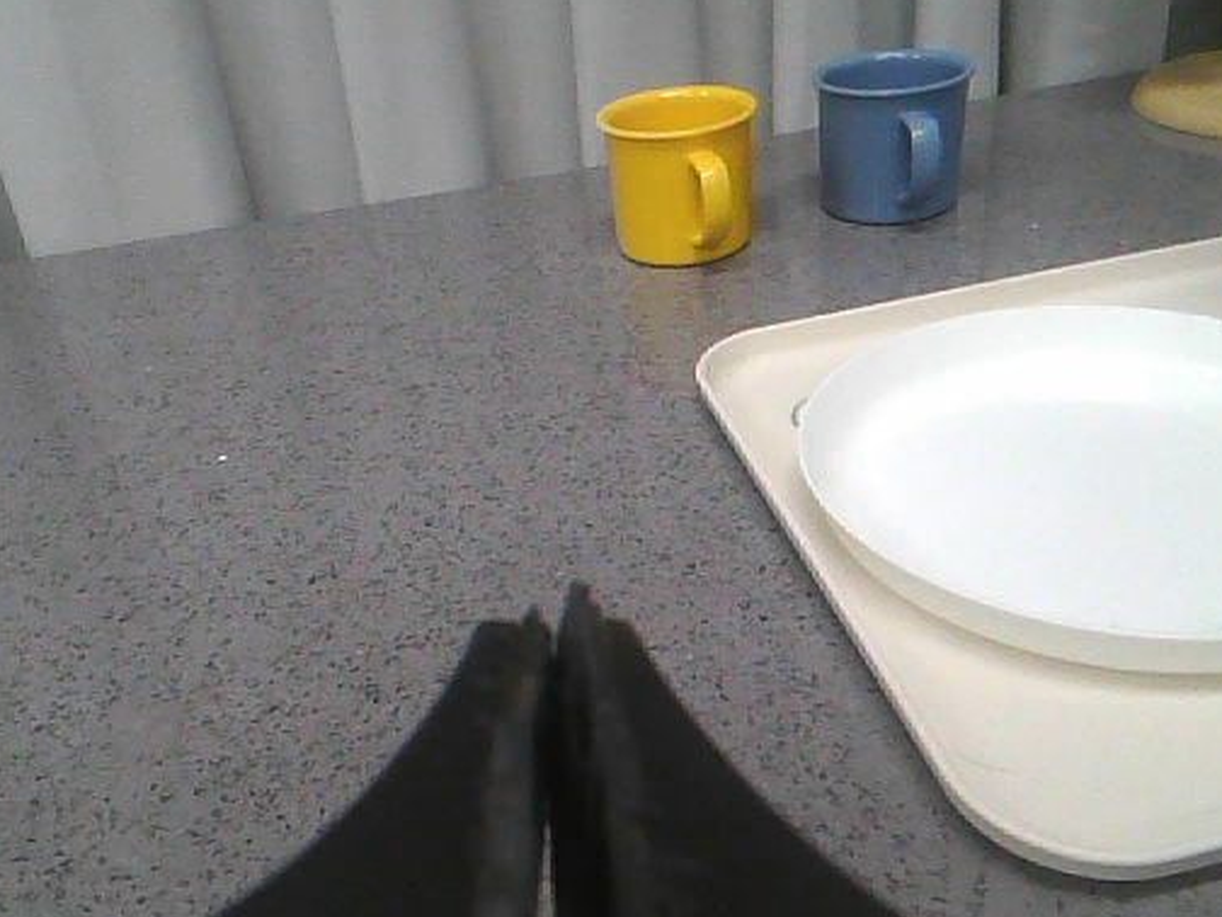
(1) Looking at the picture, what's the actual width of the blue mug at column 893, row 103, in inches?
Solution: 2.7 in.
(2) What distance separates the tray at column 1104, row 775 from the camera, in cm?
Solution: 28.1 cm.
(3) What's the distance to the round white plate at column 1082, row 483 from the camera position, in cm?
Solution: 38.1 cm.
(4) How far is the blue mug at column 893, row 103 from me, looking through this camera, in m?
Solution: 0.560 m.
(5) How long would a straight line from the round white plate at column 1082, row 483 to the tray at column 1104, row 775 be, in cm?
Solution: 12.5 cm.
